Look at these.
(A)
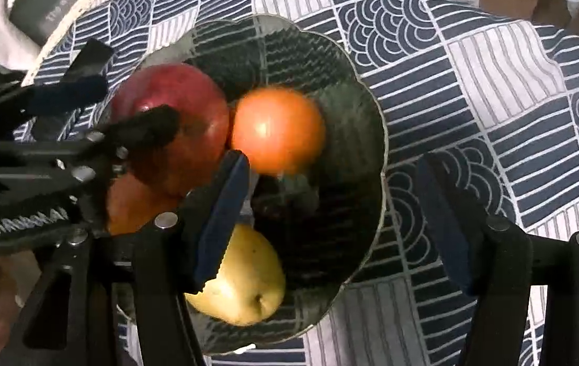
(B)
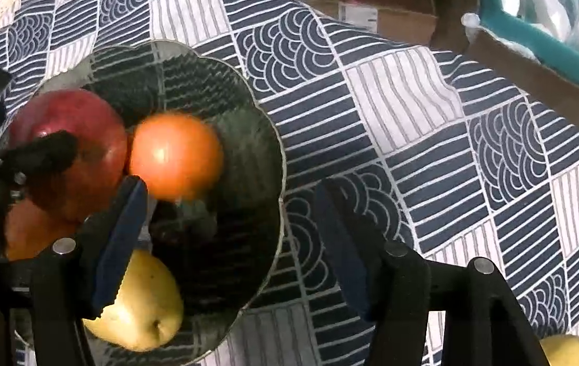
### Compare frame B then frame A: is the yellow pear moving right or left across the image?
right

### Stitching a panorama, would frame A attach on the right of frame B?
no

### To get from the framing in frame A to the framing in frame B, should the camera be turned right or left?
right

